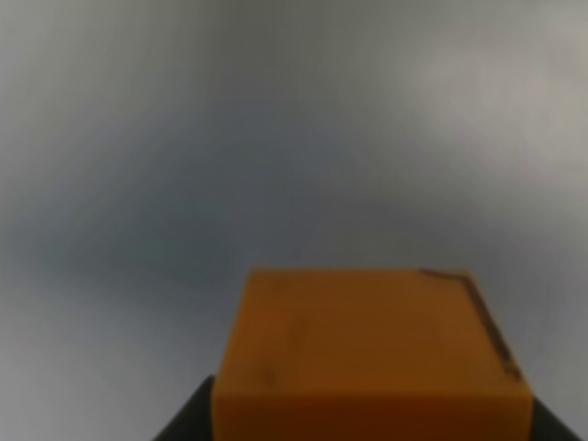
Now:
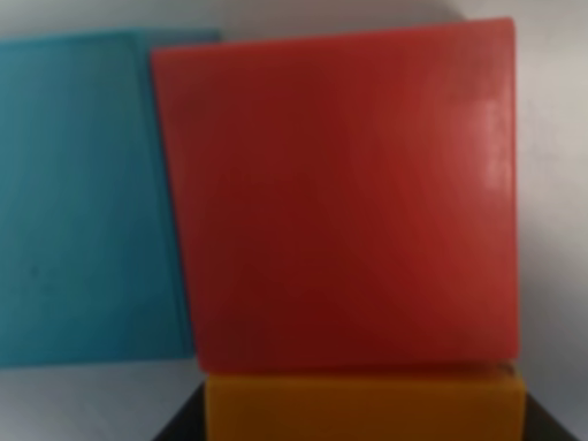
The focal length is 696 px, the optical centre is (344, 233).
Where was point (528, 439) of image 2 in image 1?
on the gripper
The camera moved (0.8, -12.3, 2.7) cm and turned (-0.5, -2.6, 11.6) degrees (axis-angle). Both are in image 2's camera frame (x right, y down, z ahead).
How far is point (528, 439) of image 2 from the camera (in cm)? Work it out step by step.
Match in image 1: it moves with the camera, so can't triangulate
Depth ≈ 9.2 cm
